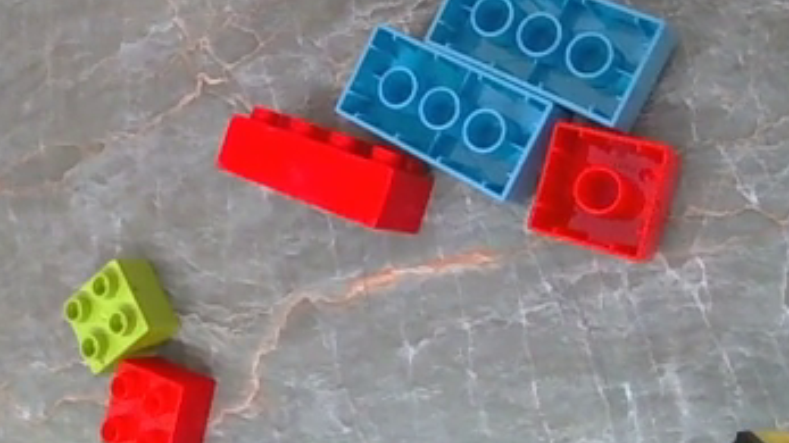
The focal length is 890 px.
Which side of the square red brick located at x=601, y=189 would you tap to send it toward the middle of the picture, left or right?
right

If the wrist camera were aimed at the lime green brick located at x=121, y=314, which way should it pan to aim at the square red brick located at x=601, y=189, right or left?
right

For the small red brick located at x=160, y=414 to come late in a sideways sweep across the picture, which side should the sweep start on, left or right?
right

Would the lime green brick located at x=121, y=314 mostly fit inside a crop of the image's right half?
no

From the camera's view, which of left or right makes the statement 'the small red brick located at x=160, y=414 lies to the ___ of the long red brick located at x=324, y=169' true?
left

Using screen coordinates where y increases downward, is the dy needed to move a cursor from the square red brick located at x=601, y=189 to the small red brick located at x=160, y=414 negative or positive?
positive

